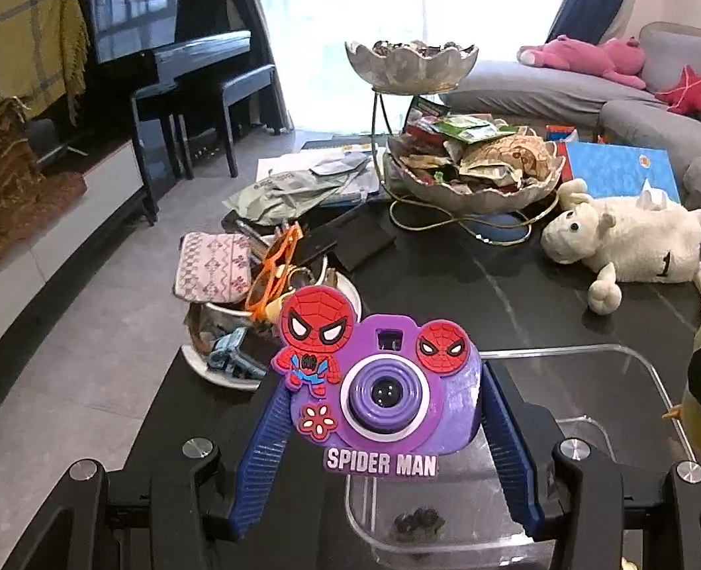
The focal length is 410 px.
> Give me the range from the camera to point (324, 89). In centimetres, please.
Roughly 256.0 cm from the viewpoint.
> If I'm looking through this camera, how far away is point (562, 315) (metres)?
0.450 m, roughly.
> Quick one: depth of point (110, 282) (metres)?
It's 1.326 m away.
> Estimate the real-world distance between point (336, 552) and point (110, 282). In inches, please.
It comes to 54.6 in.
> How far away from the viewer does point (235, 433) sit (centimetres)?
It's roughly 8.7 cm from the lens.
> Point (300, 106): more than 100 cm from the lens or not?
yes
